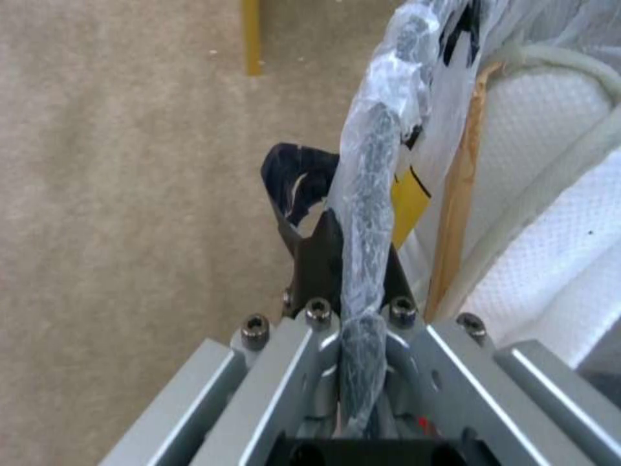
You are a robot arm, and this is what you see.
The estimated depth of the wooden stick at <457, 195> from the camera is 158 millimetres.
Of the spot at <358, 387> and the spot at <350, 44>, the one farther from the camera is the spot at <350, 44>.
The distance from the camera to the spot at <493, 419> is 65 millimetres.
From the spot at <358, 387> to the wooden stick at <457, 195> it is 99 millimetres.
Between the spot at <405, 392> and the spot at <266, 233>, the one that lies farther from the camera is the spot at <266, 233>.
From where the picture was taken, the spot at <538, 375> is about 74 millimetres away.
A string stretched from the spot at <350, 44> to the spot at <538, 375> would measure 610 millimetres.
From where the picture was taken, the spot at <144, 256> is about 439 millimetres away.
